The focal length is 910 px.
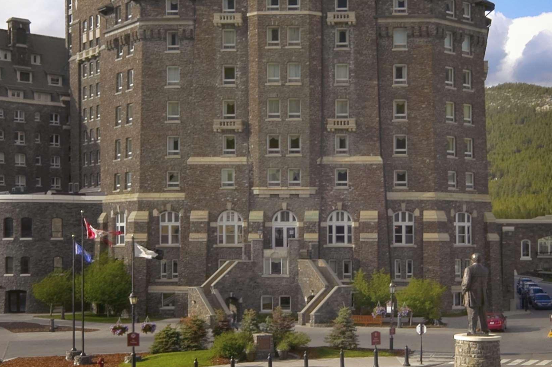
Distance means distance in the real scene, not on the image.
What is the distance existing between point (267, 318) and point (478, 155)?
27.2 m

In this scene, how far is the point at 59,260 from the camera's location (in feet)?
265

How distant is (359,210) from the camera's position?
2807 inches

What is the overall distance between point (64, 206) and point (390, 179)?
28585mm

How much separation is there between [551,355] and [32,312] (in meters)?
48.4

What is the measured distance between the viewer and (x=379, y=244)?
231ft

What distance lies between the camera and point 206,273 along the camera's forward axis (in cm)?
7293

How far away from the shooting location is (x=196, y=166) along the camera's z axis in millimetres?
74068

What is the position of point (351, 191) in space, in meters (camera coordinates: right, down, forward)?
(5.95, 0.64, 71.43)

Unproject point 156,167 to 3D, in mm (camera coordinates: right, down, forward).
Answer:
(-9535, -1331, 75669)

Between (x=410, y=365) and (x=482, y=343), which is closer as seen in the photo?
(x=482, y=343)

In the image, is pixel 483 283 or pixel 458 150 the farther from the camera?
pixel 458 150

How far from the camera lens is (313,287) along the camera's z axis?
66427 mm

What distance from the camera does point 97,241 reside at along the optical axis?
7810cm

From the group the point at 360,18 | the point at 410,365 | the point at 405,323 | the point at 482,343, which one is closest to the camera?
the point at 482,343

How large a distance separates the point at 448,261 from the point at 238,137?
19340mm

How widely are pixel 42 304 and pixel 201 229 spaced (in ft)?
55.2

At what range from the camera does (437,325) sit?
6154cm

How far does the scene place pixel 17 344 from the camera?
54655 mm

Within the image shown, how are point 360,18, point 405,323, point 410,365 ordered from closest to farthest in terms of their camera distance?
1. point 410,365
2. point 405,323
3. point 360,18

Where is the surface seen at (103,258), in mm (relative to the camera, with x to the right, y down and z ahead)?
(-13727, 5974, 76364)

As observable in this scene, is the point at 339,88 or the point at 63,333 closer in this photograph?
the point at 63,333

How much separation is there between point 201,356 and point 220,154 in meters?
31.7
